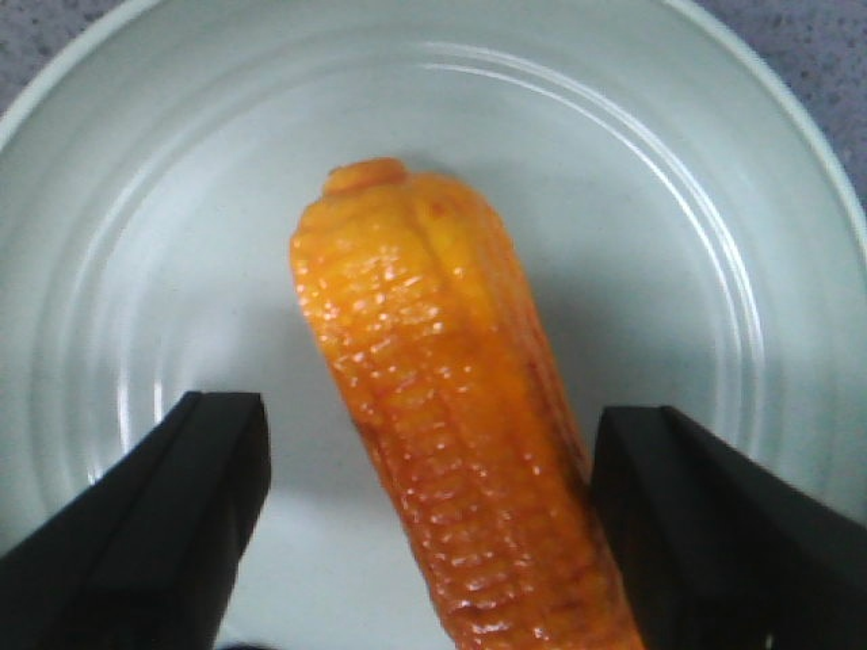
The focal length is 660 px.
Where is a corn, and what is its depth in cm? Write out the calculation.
Pixel: (447, 447)
Endpoints: (370, 458), (559, 380)
Apparent size = sqrt((559 - 370)^2 + (458 - 380)^2) = 204 px
Actual size ≈ 3.8 cm
Depth = focal length * actual size / apparent size = 660 * 3.8 / 204 = 12.3 cm
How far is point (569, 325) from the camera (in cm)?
15.7
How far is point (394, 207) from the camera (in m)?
0.12
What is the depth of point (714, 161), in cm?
14.7
